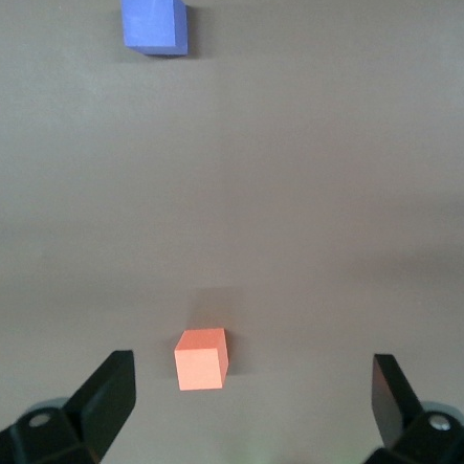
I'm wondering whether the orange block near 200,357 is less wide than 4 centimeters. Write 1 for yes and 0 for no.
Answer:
0
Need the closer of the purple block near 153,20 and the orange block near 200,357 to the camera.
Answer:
Checking the purple block near 153,20 against the orange block near 200,357, the one with less depth is the purple block.
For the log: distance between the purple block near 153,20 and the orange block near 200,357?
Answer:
The purple block near 153,20 and the orange block near 200,357 sit about 43.4 centimeters from each other.
